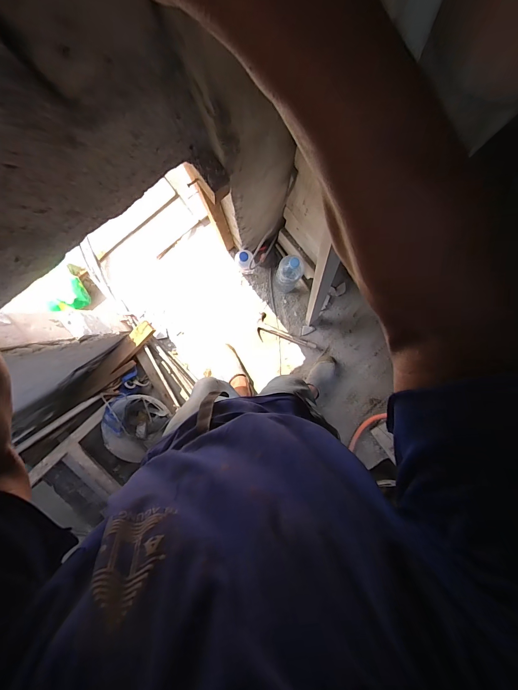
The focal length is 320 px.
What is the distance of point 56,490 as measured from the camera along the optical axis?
103.5 cm

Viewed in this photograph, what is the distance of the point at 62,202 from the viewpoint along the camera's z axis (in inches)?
14.94

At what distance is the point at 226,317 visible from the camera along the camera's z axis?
1.293m

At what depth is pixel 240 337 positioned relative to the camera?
4.234 feet

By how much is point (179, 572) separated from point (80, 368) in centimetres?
109.0

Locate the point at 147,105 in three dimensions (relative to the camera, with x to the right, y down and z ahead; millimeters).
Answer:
(-123, -263, 347)

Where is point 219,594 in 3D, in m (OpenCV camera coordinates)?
(-0.024, 0.154, 0.195)

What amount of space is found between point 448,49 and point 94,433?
154.1cm

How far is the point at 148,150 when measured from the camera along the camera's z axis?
404 mm

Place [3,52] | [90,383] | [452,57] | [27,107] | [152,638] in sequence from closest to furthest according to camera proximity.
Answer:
[152,638], [3,52], [27,107], [452,57], [90,383]

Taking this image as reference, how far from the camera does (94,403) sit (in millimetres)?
1178

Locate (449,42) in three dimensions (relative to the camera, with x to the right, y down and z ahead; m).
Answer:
(0.217, -0.346, 0.363)

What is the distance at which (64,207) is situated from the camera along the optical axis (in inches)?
15.29

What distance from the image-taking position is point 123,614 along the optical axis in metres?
0.194

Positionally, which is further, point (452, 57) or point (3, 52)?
point (452, 57)

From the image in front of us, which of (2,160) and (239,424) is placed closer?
(2,160)

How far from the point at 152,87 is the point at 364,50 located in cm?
27.9

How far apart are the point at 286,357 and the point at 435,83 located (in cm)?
100.9

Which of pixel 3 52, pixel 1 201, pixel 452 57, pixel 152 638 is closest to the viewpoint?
pixel 152 638

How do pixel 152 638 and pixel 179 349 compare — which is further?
pixel 179 349

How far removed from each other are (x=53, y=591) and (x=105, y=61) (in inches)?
16.66

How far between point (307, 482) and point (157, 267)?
6.294ft

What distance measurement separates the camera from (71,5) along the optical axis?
0.768 feet
